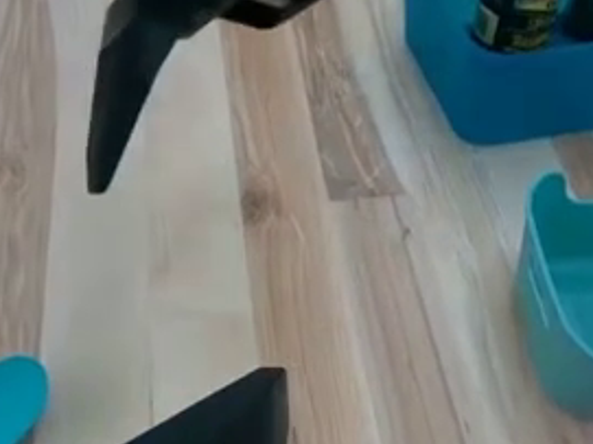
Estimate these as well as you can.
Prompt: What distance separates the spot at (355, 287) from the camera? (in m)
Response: approximately 0.328 meters

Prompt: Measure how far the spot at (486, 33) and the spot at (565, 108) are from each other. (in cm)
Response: approximately 6.7 centimeters

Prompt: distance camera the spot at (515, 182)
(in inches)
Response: approximately 14.6 inches

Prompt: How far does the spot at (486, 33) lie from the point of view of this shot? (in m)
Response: approximately 0.408 meters

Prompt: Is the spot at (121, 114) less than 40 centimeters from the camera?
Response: yes

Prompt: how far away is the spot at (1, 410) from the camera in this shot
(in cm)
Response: approximately 28.1 centimeters

